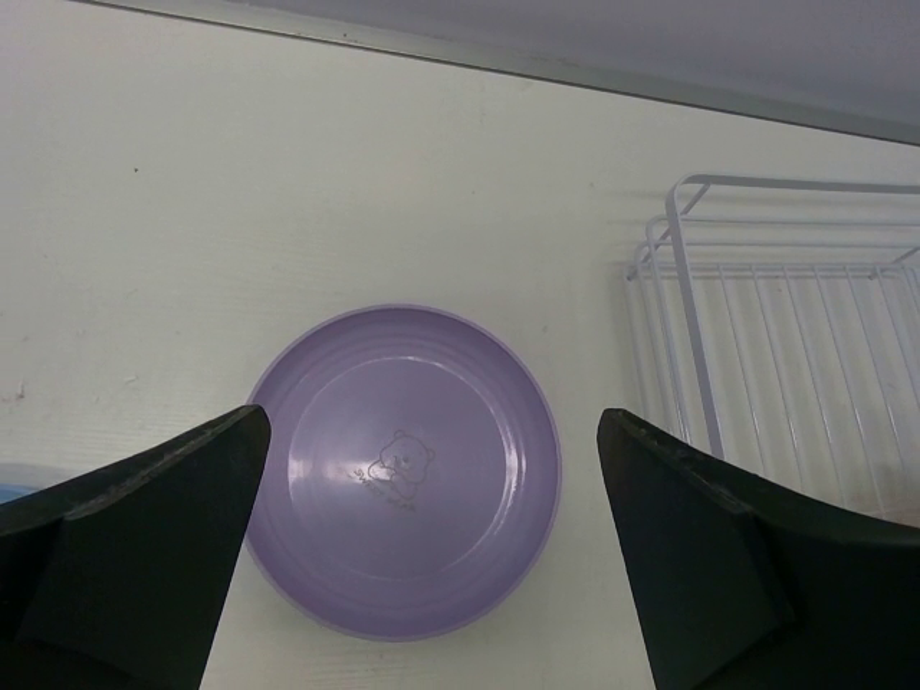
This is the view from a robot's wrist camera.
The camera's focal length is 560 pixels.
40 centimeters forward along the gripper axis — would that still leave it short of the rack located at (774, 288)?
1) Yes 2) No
2
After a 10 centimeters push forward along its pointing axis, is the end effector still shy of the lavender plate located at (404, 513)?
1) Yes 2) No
2
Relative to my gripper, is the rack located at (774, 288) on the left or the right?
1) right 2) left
1
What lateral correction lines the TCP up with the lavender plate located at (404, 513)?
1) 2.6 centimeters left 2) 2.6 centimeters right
1
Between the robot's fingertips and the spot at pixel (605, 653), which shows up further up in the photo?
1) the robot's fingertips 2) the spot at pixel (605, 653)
1
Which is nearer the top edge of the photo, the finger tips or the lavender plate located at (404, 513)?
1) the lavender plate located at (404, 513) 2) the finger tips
2
